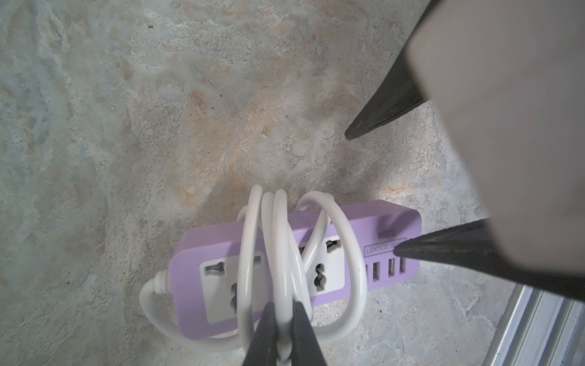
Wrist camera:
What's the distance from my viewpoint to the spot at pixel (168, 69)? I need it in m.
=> I'd say 0.167m.
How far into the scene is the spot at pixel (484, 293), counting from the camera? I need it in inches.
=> Depth: 7.1in.
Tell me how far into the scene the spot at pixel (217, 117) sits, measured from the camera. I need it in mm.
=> Close to 168mm.
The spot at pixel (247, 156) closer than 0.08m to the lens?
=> No
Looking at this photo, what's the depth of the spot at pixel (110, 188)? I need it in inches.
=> It's roughly 6.1in from the lens.
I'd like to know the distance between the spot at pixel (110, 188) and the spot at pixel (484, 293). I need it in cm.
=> Around 32.1cm.
